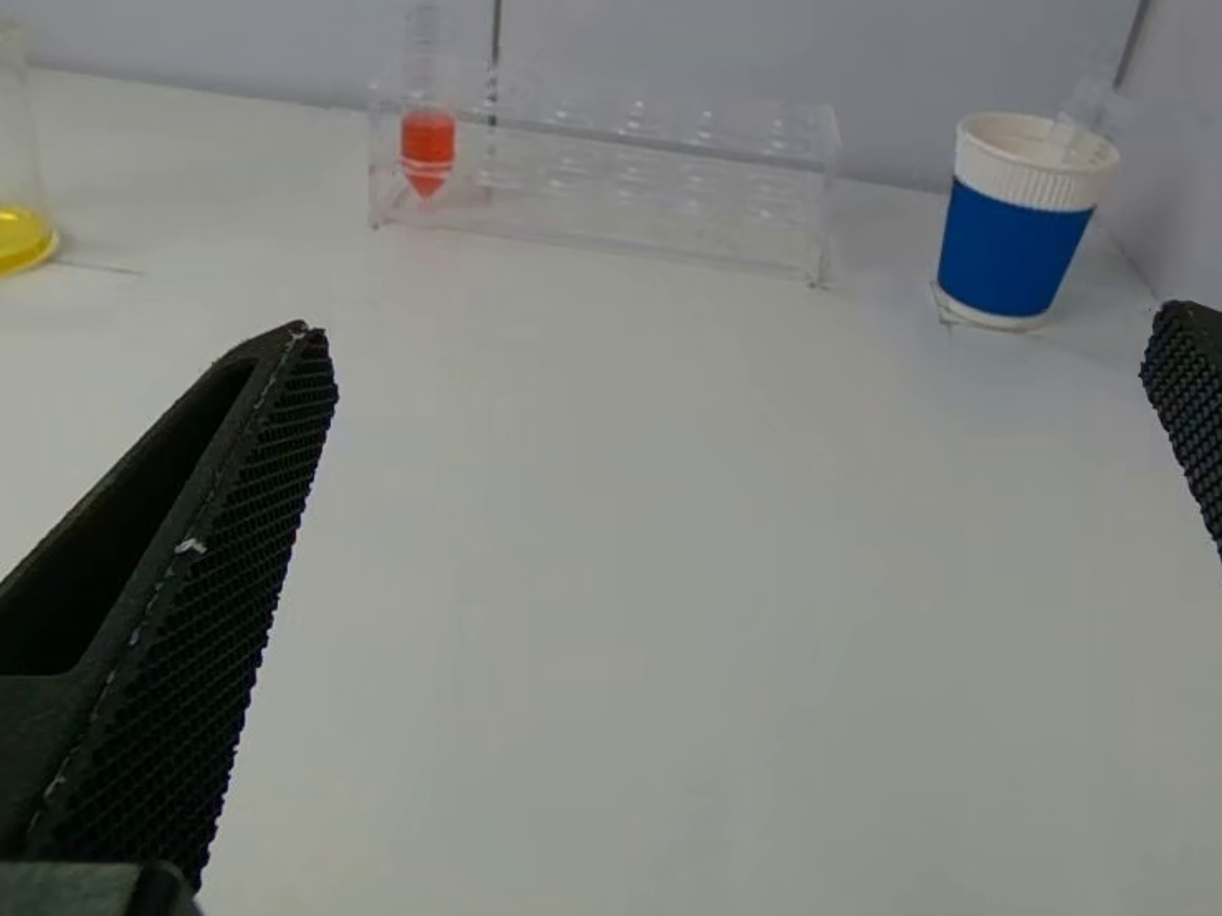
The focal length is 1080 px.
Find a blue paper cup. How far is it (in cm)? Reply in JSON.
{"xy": [1026, 189], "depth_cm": 49.6}
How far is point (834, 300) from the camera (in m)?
0.547
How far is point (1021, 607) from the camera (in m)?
0.361
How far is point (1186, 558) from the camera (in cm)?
39.6
